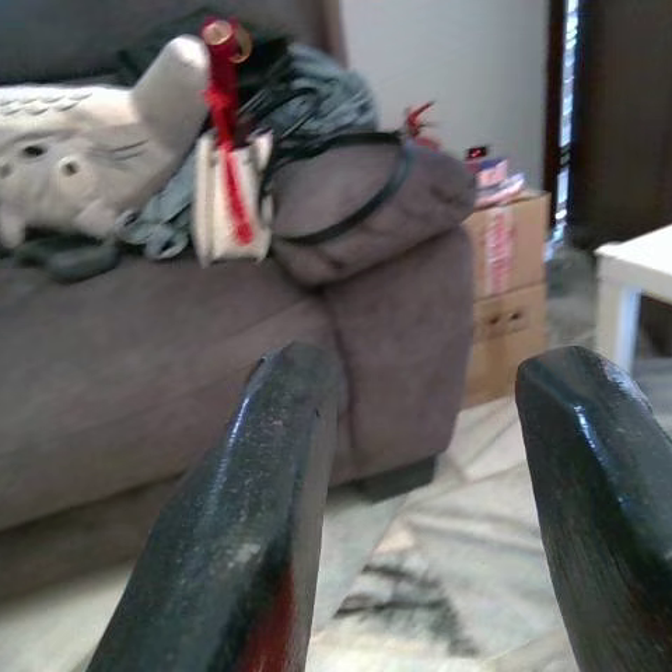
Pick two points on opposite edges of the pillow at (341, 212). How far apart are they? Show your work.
Physical span ≈ 28.1 cm
Edges: (274, 237), (465, 167)
Span in pixels = √((465 − 274)² + (237 − 167)²) = 203 px
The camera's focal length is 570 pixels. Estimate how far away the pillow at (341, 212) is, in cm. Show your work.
Depth = focal length × physical span / span in pixels = 570 × 28.1 / 203 = 78.9 cm
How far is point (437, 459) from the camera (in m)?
1.071
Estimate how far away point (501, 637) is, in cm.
76.1
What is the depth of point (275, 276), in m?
0.797
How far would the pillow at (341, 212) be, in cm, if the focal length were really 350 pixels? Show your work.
Depth = focal length × physical span / span in pixels = 350 × 28.1 / 203 = 48.4 cm
